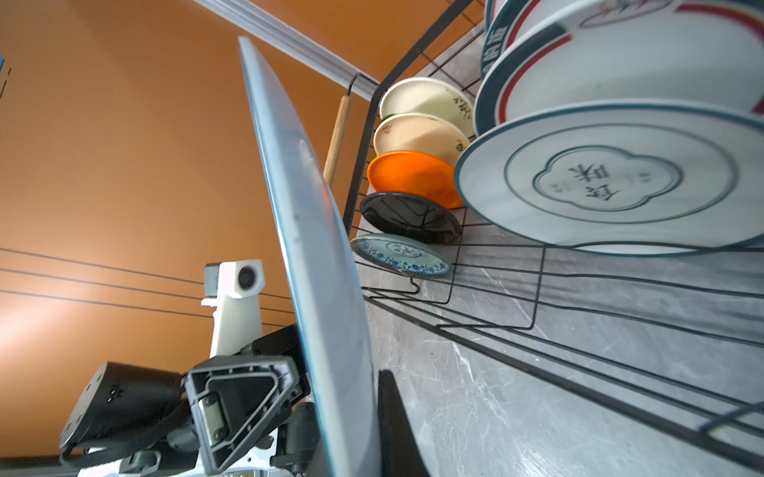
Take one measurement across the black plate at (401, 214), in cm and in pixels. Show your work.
Real span ≈ 14.4 cm
Opposite edges: (360, 203), (461, 229)
Span in the image = √((461 - 360)² + (229 - 203)²) = 104 px
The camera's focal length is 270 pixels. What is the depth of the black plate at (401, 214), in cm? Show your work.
Distance from the camera = focal length · real span / span in the image = 270 · 14.4 / 104 = 37.4 cm
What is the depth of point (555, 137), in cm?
16.4
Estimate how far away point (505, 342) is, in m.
0.301
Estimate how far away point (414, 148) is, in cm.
40.1
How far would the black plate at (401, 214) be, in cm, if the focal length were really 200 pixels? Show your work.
Distance from the camera = focal length · real span / span in the image = 200 · 14.4 / 104 = 27.7 cm
